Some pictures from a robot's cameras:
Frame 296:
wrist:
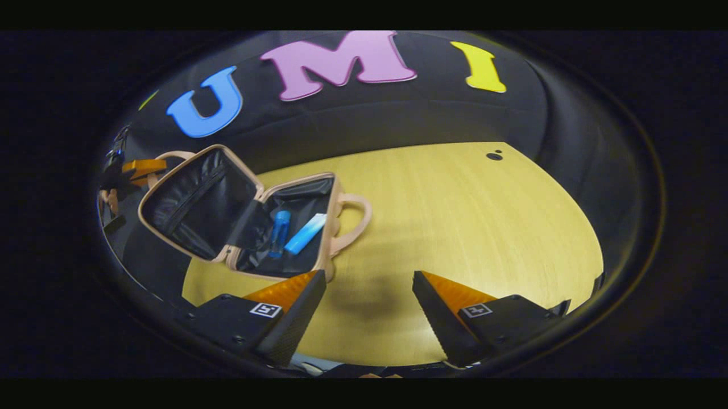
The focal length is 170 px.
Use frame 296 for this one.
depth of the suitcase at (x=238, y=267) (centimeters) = 29.1
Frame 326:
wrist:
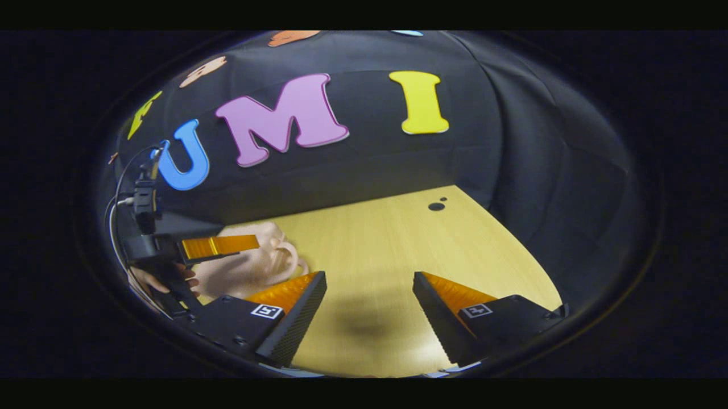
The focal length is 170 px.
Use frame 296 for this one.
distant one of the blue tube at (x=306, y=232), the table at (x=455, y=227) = blue tube
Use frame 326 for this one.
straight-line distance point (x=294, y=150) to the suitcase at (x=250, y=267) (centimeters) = 38.6
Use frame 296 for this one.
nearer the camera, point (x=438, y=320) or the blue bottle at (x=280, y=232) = point (x=438, y=320)
